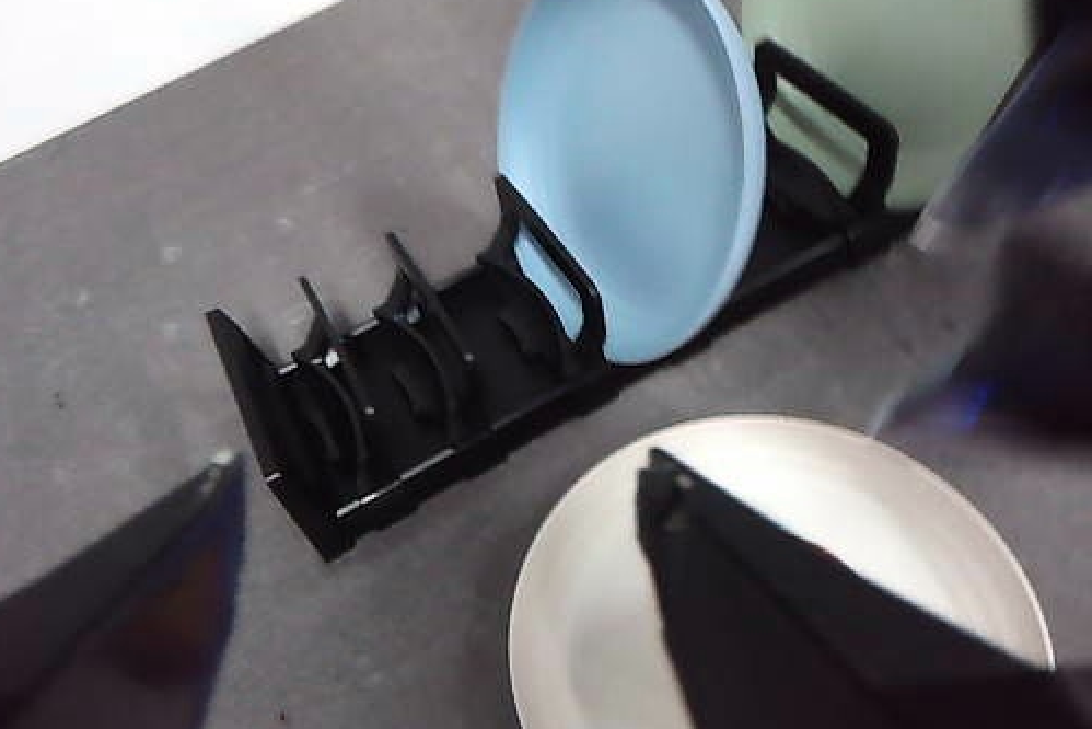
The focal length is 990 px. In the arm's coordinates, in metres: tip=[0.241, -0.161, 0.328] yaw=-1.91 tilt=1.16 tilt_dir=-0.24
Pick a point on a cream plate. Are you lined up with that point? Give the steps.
Cream plate: pixel (602, 635)
Where the gripper would land if lowered straight down: below the picture
Gap right in the picture ≈ -0.001 m
Gap up in the picture ≈ 0.126 m
Picture right, in the arm's axes = (cos(yaw), sin(yaw)) = (cos(-1.91), sin(-1.91)) = (-0.333, -0.943)
Picture up, in the arm's axes = (-sin(yaw), cos(yaw)) = (0.943, -0.333)
Move = gap right × picture right + gap up × picture up = -0.001 × (-0.333, -0.943) + 0.126 × (0.943, -0.333) = (0.119, -0.041) m
New position = tip + move = (0.241, -0.161) + (0.119, -0.041) = (0.360, -0.202) m
Distance to move = √(0.119² + (-0.041)²) = 0.126 m
Lined up (within 0.02 m)? 0.126 ≥ 0.02, so no
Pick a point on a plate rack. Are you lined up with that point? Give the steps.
Plate rack: pixel (449, 392)
Where the gripper would land if lowered straight down: below the picture
Gap right in the picture ≈ -0.061 m
Gap up in the picture ≈ 0.249 m
Picture right, in the arm's axes = (cos(yaw), sin(yaw)) = (cos(-1.91), sin(-1.91)) = (-0.333, -0.943)
Picture up, in the arm's axes = (-sin(yaw), cos(yaw)) = (0.943, -0.333)
Move = gap right × picture right + gap up × picture up = -0.061 × (-0.333, -0.943) + 0.249 × (0.943, -0.333) = (0.255, -0.025) m
New position = tip + move = (0.241, -0.161) + (0.255, -0.025) = (0.496, -0.186) m
Distance to move = √(0.255² + (-0.025)²) = 0.256 m
Lined up (within 0.02 m)? 0.256 ≥ 0.02, so no
